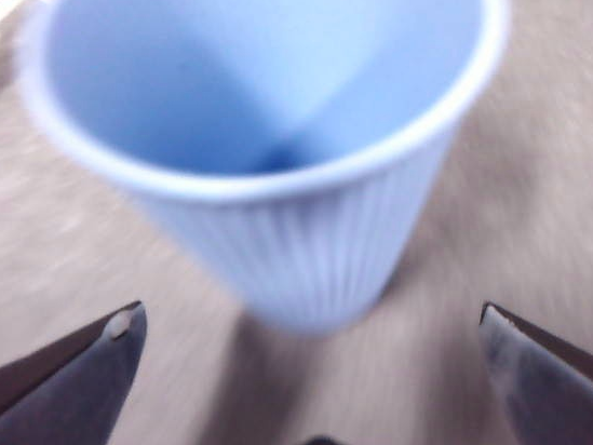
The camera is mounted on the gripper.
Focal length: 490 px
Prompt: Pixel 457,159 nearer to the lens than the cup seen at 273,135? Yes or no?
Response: no

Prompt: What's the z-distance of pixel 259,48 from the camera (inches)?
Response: around 4.8in

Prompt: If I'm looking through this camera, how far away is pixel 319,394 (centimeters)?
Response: around 15.5cm

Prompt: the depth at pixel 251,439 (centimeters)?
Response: around 7.6cm

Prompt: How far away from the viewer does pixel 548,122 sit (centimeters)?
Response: around 19.7cm

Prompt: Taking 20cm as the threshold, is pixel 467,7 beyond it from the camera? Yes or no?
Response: no

